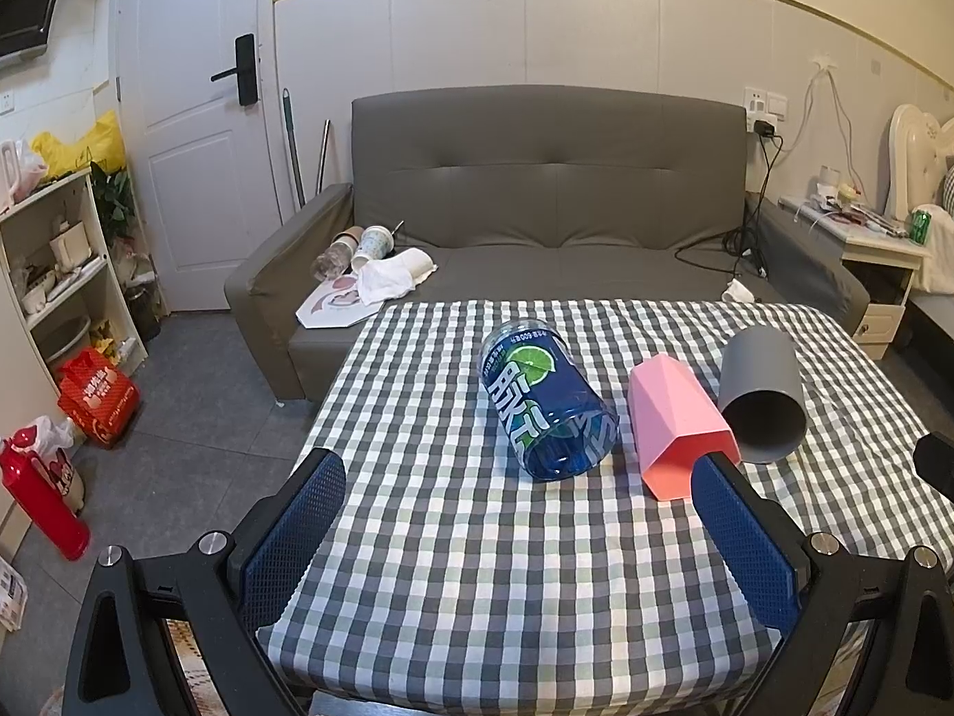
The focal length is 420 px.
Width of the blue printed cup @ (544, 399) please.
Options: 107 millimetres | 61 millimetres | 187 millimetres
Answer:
61 millimetres
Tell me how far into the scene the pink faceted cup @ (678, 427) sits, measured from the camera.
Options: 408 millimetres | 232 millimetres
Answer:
232 millimetres
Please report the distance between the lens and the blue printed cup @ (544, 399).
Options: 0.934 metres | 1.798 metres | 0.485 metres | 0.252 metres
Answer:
0.252 metres
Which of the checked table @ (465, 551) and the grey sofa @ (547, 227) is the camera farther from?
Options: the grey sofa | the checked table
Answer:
the grey sofa
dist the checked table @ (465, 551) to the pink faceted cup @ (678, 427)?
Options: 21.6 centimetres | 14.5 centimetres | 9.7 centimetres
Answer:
14.5 centimetres
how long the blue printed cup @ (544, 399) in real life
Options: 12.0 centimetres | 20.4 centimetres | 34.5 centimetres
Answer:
12.0 centimetres
